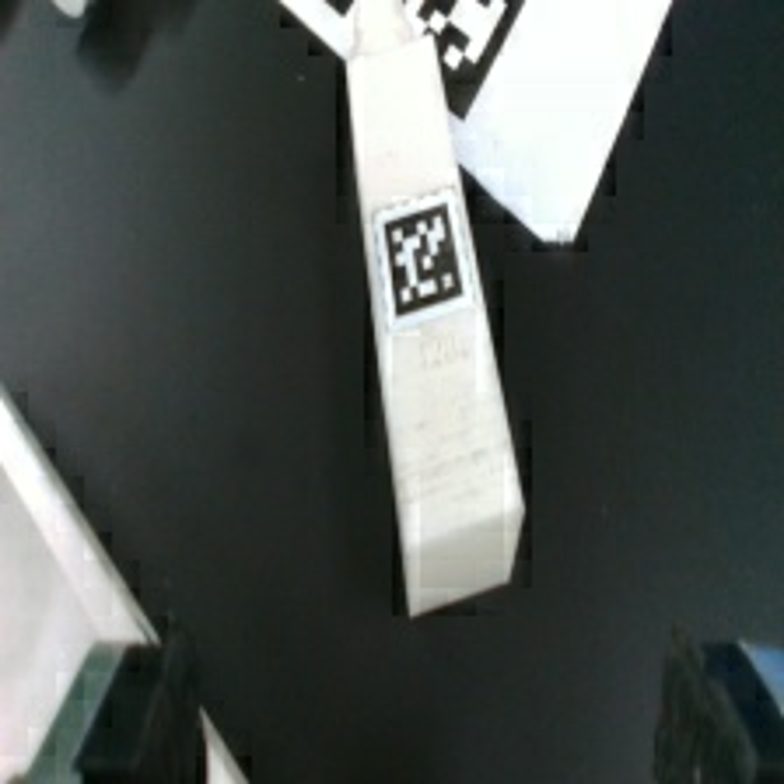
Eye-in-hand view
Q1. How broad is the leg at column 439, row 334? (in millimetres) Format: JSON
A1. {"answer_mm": 30}

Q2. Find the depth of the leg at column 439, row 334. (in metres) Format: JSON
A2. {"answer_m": 0.154}

